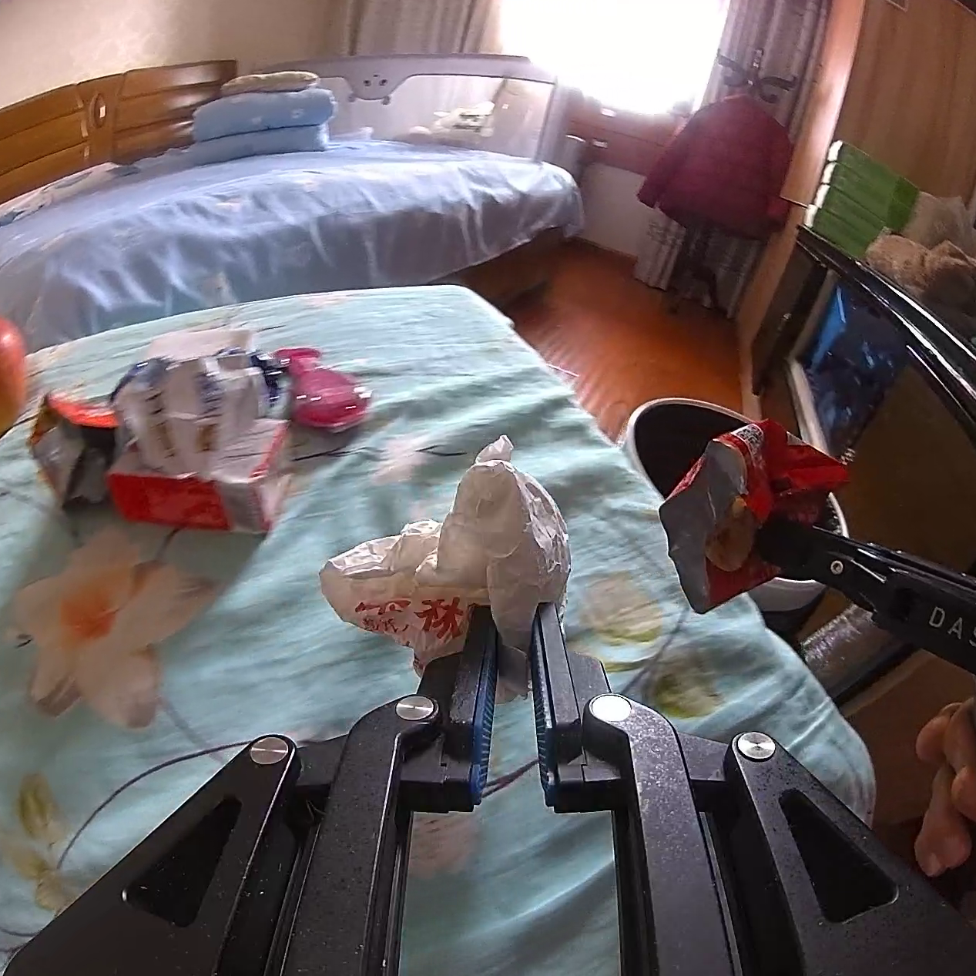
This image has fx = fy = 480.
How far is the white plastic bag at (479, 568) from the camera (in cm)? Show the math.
Physical size ~ 5.4 cm
Edges: (387, 634), (559, 511)
Size in the image = sqrt((559 - 387)**2 + (634 - 511)**2) = 211 px
Depth = focal length * physical size / size in the image = 480 * 5.4 / 211 = 12.3 cm
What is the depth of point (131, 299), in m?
0.34
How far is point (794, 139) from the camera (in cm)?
125.1
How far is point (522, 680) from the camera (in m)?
0.11
